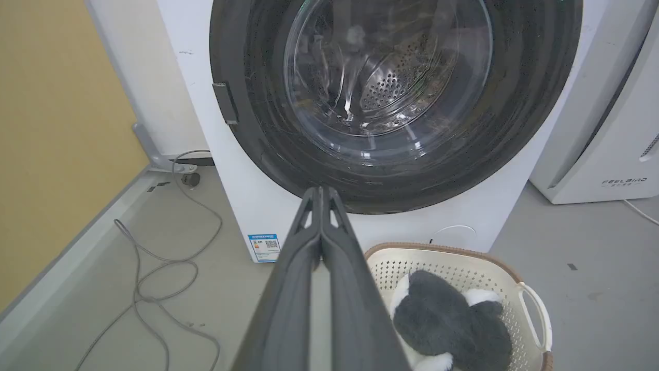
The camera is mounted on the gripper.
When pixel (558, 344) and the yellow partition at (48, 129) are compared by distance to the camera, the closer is pixel (558, 344).
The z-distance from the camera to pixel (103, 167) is 31.7 inches.
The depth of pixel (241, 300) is 24.4 inches.
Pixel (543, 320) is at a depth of 15.0 inches.
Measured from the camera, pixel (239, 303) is 24.2 inches away.
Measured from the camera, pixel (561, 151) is 28.7 inches away.
